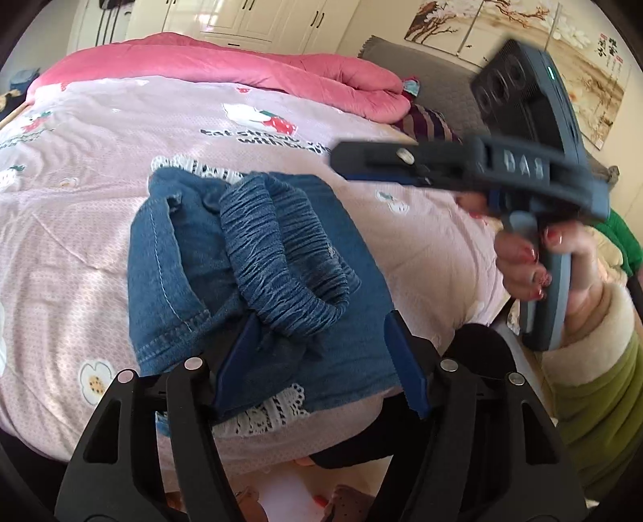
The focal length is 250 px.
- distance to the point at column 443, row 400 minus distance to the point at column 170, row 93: -33.9 cm
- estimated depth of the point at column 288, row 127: 44.2 cm
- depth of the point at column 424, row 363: 7.6 cm
